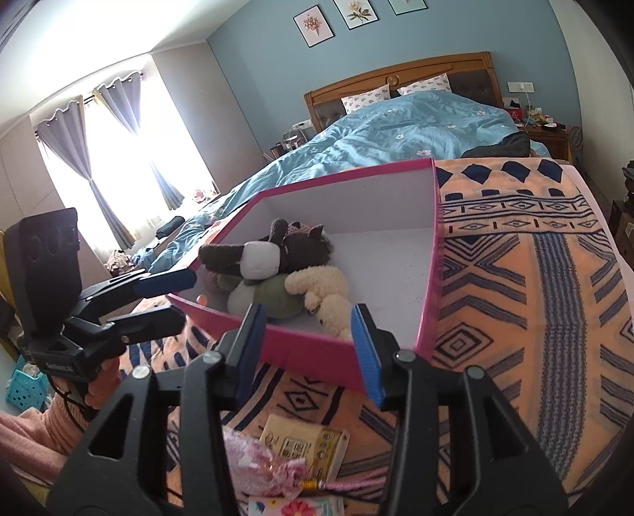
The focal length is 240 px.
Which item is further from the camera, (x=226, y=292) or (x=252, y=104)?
(x=252, y=104)

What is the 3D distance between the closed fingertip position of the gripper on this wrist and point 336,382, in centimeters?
11.5

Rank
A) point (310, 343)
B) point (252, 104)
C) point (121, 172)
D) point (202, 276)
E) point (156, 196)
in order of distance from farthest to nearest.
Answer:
point (252, 104)
point (156, 196)
point (121, 172)
point (202, 276)
point (310, 343)

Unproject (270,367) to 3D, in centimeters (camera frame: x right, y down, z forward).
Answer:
(-4.3, 13.6, 25.6)

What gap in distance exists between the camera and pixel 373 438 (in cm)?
15.3

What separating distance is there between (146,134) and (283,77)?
158.0 centimetres

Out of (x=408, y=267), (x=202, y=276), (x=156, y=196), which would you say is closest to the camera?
(x=408, y=267)

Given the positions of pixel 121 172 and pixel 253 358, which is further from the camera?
pixel 121 172

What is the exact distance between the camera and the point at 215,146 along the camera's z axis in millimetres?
2414

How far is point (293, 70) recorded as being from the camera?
197.6 centimetres

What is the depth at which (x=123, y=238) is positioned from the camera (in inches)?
75.23

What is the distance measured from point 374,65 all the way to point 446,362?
2.241 m

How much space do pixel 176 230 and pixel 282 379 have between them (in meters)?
2.314

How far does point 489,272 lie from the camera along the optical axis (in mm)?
220

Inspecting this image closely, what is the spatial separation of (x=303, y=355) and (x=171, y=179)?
8.893 feet

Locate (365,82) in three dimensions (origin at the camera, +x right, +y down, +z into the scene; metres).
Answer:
(0.498, -1.423, 1.685)

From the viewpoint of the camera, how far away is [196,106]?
215.4 cm

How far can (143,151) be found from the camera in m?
1.969

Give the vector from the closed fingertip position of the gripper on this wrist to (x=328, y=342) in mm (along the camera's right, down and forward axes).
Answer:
(11, 17, 4)

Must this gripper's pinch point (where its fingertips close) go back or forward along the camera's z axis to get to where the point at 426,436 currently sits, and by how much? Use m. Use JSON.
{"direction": "back", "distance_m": 0.088}

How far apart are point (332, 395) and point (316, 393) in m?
0.017

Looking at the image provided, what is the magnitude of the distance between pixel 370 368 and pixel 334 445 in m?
0.127

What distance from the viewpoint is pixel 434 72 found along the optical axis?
1.316 metres

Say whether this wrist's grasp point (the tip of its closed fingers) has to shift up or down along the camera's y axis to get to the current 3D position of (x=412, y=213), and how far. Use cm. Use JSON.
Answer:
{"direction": "up", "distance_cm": 8.6}

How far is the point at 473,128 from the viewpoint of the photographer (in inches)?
34.65

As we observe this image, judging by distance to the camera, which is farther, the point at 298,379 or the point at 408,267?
the point at 408,267

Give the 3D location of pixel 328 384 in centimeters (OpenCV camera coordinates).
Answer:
(2.1, 13.2, 21.3)
